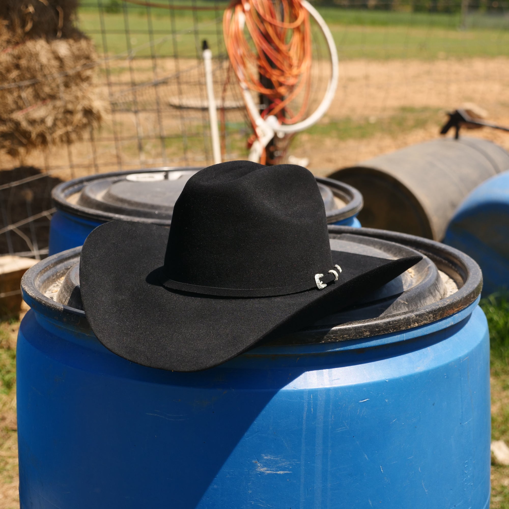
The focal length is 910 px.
**Measured side to side, is the pinched hat crown at column 248, row 232 larger than 10 centimeters? Return a boolean.**
true

**What is the maximum extent of the black plastic lid at column 363, row 318? I need it in cm. Number only.**
59.2

